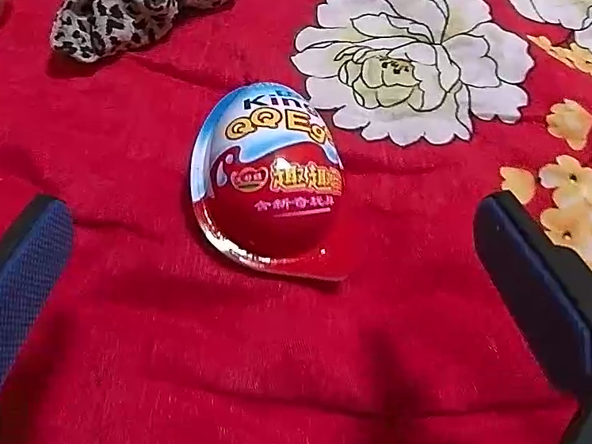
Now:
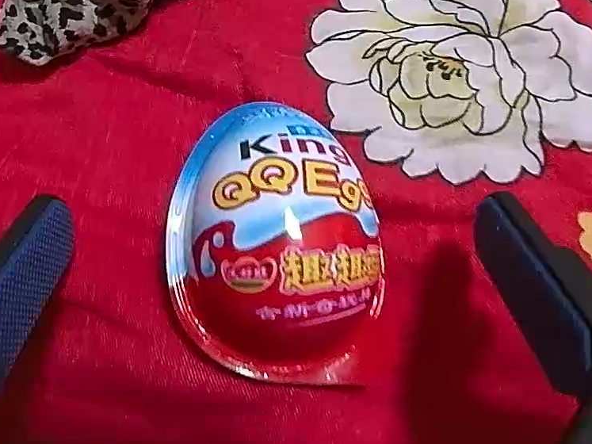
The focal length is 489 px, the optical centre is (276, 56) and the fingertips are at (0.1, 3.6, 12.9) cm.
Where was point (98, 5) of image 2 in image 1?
[135, 19]
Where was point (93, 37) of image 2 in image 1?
[130, 43]
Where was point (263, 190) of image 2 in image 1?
[259, 126]
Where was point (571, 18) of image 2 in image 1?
[500, 27]
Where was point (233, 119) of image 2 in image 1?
[237, 93]
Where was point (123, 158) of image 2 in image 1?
[154, 128]
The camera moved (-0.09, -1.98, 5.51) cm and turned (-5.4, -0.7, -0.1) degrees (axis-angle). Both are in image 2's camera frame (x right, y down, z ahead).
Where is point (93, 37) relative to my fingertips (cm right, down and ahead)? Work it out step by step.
Match in image 1: (130, 43)
Lens distortion: small
Corrected for the turn = (130, 43) rotated by (5.4, 0.7, 0.1) degrees = (136, -3)
Disparity in x = 136 − 93 = 43 px
Pixels from centre = 136 − 276 = -140 px
Depth = (focal length × move right − pixels from centre × move ahead) ÷ disparity = (489 × (-0.09) − (-140) × 5.51) ÷ 43 = (-44.01 − (-771.4)) ÷ 43 = 727.39 ÷ 43 = 16.9 cm
Right of the camera ≈ -6.7 cm
Down from the camera ≈ -0.7 cm
From the fingertips = (right, down, depth) − fingertips = (-6.7, -0.7, 16.9) − (0.1, 3.6, 12.9) = (-6.8, -4.3, 4.0) cm
Between the fingers? no
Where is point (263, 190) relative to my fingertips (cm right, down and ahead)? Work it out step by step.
Match in image 1: (259, 126)
Lens distortion: small
Corrected for the turn = (259, 126) rotated by (5.4, 0.7, 0.1) degrees = (265, 79)
Disparity in y = 79 − 190 = -111 px
Pixels from centre = 79 − 56 = 23 px
Depth = (focal length × move down − pixels from centre × move ahead) ÷ disparity = (489 × (-1.98) − 23 × 5.51) ÷ (-111) = (-968.22 − 126.73) ÷ (-111) = -1094.95 ÷ (-111) = 9.9 cm
Right of the camera = (x − centre x) × depth ÷ focal length = (263 − 276) × 9.9 ÷ 489 = -0.3 cm
Down from the camera = (y − centre y) × depth ÷ focal length = (190 − 56) × 9.9 ÷ 489 = 2.7 cm
From the fingertips = (right, down, depth) − fingertips = (-0.3, 2.7, 9.9) − (0.1, 3.6, 12.9) = (-0.4, -0.9, -3.0) cm
Between the fingers? maybe
